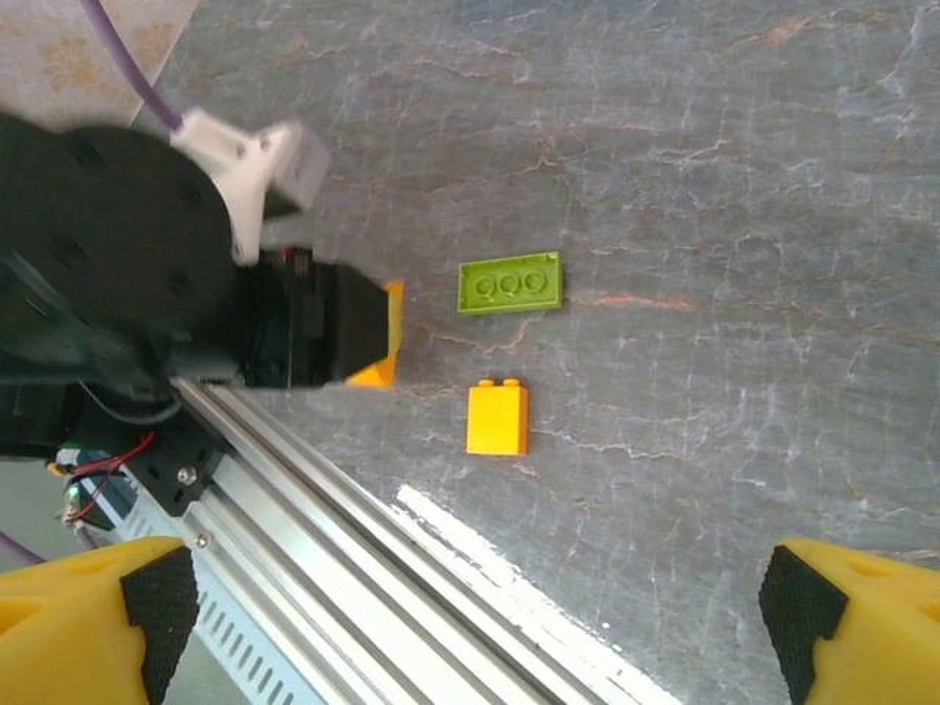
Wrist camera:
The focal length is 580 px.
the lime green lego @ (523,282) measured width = 3.3 cm
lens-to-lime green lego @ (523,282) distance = 34.2 cm
